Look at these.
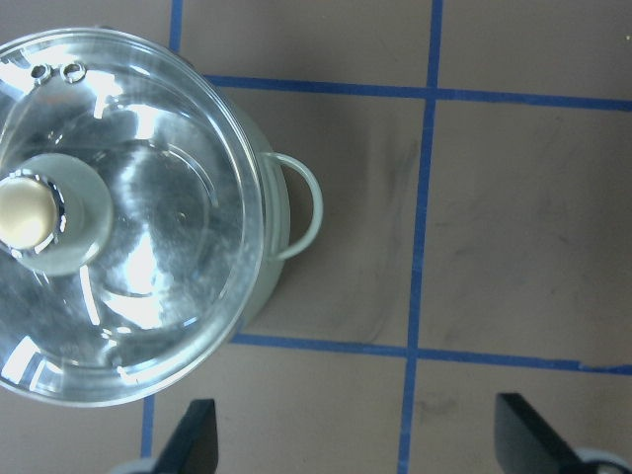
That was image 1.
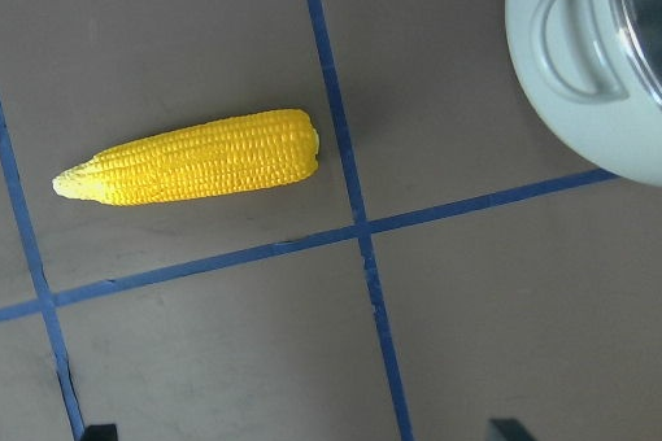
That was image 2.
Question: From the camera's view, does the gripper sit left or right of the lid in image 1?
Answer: Right

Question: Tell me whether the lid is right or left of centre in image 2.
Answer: Right

